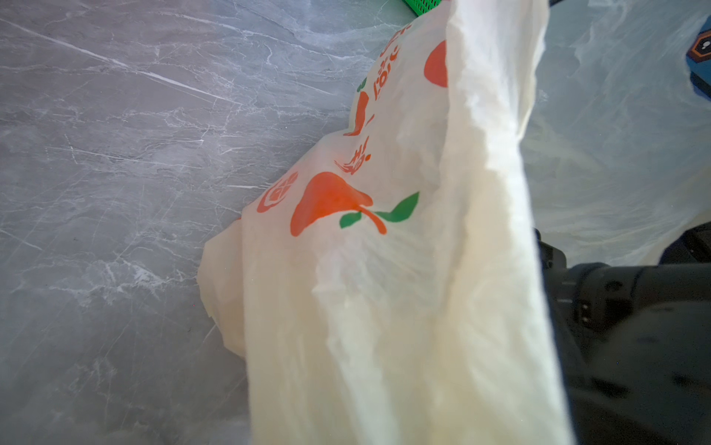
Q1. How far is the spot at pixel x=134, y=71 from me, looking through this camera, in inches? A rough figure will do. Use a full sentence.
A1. Relative to the camera, the spot at pixel x=134, y=71 sits at a depth of 12 inches.

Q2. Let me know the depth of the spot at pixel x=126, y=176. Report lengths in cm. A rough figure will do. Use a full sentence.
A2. The spot at pixel x=126, y=176 lies at roughly 26 centimetres from the camera.

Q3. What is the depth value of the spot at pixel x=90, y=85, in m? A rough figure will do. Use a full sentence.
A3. In this image, the depth of the spot at pixel x=90, y=85 is roughly 0.30 metres.

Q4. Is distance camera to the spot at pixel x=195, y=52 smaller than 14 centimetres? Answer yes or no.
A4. no

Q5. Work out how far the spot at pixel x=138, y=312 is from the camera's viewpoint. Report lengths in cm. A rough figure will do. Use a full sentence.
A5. The spot at pixel x=138, y=312 appears at a camera distance of 22 centimetres.

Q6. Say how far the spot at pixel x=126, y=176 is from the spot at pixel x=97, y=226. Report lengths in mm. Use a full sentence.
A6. Measured in 3D, the distance from the spot at pixel x=126, y=176 to the spot at pixel x=97, y=226 is 55 millimetres.

